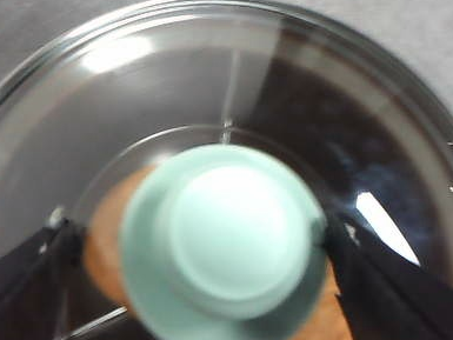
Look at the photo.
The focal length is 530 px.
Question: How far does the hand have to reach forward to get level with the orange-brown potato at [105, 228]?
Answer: 3.8 cm

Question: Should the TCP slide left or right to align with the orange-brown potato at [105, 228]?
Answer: left

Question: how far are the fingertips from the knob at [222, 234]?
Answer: 1.7 cm

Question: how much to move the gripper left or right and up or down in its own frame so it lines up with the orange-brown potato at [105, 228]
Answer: 3.1 cm to the left, then 2.4 cm down

